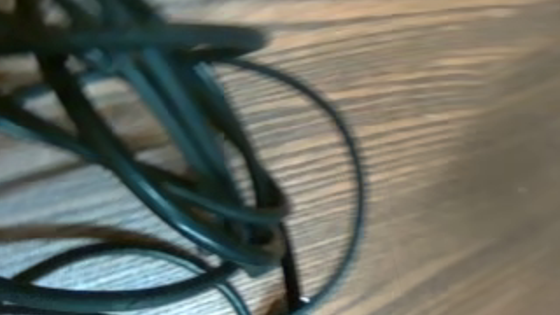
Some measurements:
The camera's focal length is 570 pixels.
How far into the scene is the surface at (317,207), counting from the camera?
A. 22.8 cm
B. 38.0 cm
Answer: A
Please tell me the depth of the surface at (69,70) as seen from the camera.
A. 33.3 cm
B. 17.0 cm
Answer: B
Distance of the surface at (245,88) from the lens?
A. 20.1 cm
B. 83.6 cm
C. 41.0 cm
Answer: A
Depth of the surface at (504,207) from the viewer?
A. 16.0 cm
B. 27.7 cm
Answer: B
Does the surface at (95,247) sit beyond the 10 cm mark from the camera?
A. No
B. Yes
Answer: B
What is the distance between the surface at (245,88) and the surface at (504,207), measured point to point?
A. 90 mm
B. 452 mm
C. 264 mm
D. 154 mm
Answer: D
